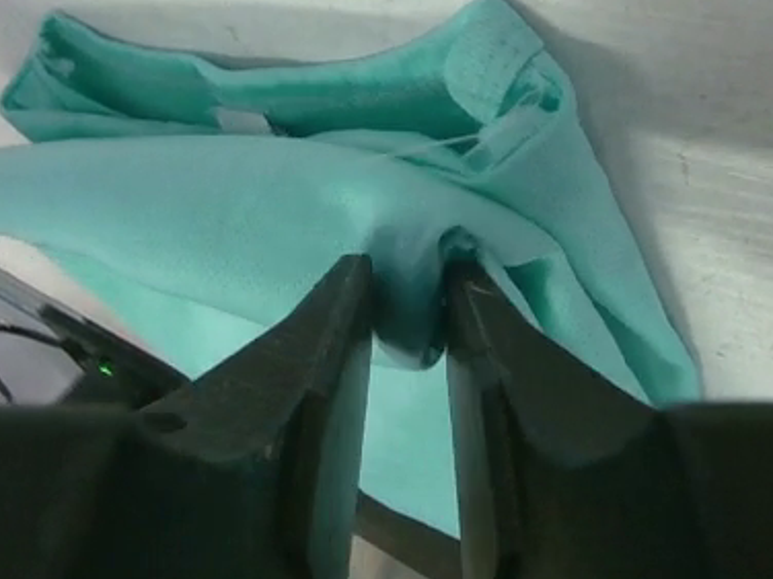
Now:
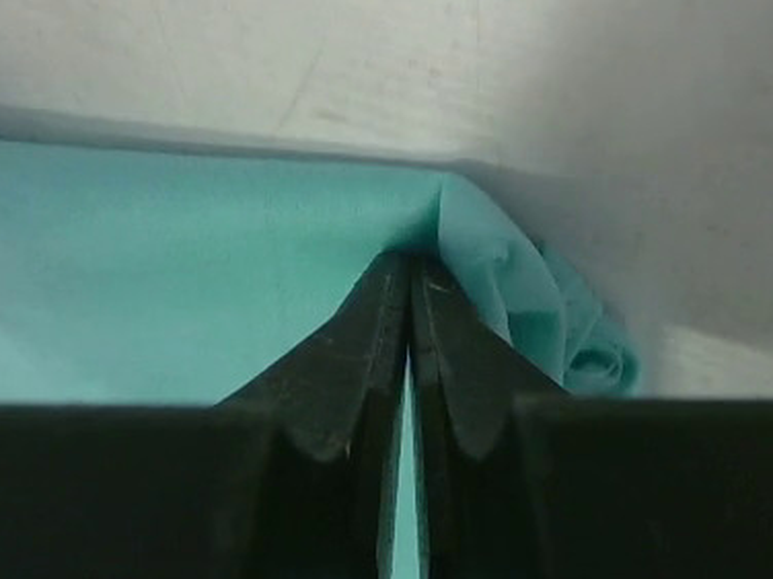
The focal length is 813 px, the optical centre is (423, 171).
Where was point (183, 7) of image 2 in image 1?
out of view
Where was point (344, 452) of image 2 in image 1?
on the gripper
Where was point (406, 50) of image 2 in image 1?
out of view
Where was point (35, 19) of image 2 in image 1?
out of view
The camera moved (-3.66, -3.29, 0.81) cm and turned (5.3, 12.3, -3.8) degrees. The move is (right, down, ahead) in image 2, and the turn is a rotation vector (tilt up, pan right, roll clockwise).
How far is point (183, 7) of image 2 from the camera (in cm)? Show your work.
Match in image 1: out of view, so can't triangulate
Depth: about 14.3 cm
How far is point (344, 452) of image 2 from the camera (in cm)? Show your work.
Match in image 1: it moves with the camera, so can't triangulate
Depth: about 6.1 cm
